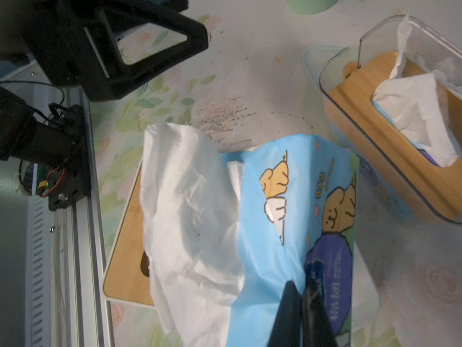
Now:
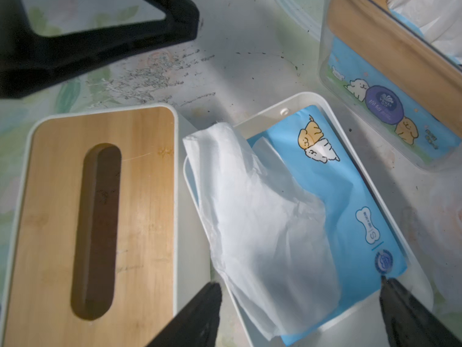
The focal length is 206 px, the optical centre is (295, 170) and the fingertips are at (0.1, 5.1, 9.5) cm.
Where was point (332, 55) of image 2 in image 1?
[330, 126]
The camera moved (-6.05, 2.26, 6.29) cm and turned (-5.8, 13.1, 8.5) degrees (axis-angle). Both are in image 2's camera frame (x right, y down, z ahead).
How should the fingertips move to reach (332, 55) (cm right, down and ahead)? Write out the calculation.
In image 1: (330, 126)
Lens distortion: small
Without the rotation = (330, 126) rotated by (5.8, -13.1, -8.5) degrees = (274, 103)
Disparity in x = 274 - 332 = -58 px
Pixels from centre = 274 - 295 = -21 px
Depth = (focal length * move right - pixels from centre * move ahead) / disparity = (206 * (-6.05) - (-21) * 6.29) / (-58) = (-1246.3 - (-132.09)) / (-58) = -1114.21 / (-58) = 19.2 cm
Right of the camera ≈ 3.4 cm
Down from the camera ≈ -10.0 cm
Offset = (right, down, depth) - fingertips = (3.4, -10.0, 19.2) - (0.1, 5.1, 9.5) = (3.3, -15.1, 9.7) cm
Would the fingertips close on that exact spot? no
